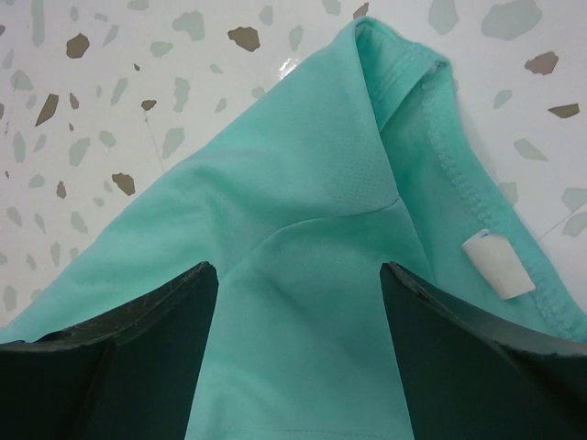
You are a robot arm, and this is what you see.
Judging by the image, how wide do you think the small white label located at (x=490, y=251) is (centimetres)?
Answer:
1.6 centimetres
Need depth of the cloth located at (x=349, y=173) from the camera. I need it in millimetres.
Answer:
150 millimetres
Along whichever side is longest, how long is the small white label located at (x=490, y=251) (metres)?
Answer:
0.030 metres
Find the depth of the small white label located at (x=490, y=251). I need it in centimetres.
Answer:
14.9 centimetres
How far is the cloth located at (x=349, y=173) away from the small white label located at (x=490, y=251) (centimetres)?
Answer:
6.7 centimetres
